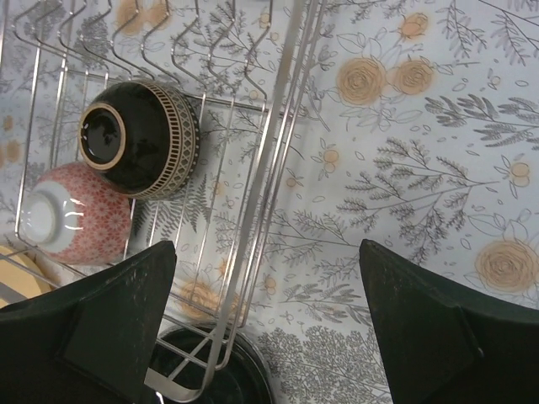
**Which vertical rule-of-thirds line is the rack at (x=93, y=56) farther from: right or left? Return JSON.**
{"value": "right"}

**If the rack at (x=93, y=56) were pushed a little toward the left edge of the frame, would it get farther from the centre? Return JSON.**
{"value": "yes"}

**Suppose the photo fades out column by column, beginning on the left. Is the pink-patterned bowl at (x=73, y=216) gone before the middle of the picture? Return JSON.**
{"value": "yes"}

